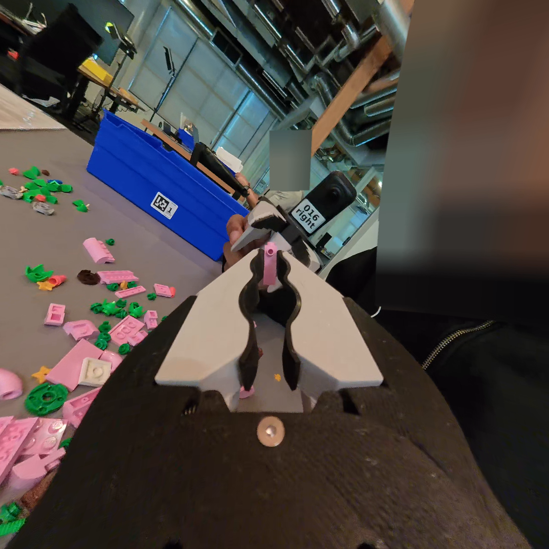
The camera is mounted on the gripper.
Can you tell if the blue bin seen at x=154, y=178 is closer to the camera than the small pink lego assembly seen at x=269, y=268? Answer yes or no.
no
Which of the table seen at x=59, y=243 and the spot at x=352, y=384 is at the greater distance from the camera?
the table seen at x=59, y=243
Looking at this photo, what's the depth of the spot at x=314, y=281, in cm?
I'd say 10 cm.
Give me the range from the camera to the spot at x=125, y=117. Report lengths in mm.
It's 4932 mm away.
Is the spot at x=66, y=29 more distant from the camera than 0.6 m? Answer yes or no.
yes
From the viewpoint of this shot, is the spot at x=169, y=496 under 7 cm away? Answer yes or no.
yes
